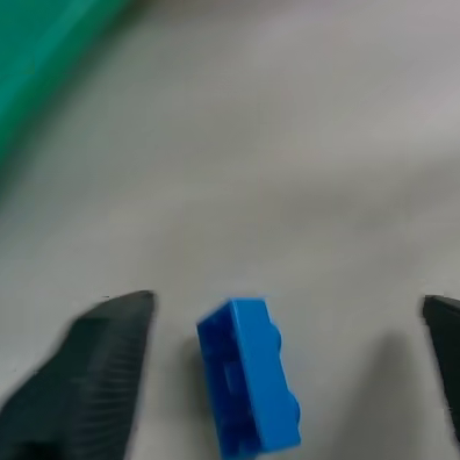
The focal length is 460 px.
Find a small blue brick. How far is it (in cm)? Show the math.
Pixel: (253, 405)
Edges: (233, 299), (264, 452)
Size in the image = √((264 - 233)² + (452 - 299)²) = 156 px
Physical size ≈ 3.2 cm
Depth = focal length · physical size / size in the image = 460 · 3.2 / 156 = 9.4 cm
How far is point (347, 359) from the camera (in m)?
0.111
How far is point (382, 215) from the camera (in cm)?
12.4
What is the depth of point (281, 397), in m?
0.094
